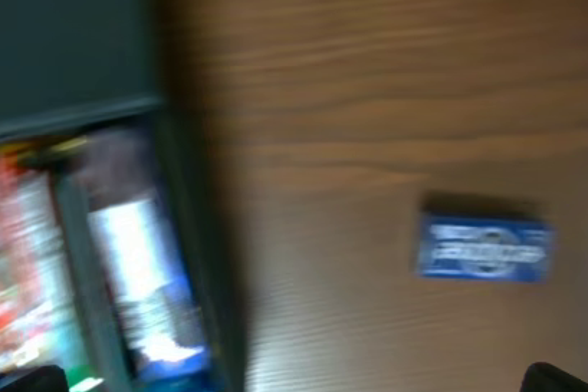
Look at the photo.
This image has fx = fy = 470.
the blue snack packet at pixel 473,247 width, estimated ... 4 cm.
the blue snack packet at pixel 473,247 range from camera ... 28 cm.
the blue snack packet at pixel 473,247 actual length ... 8 cm.
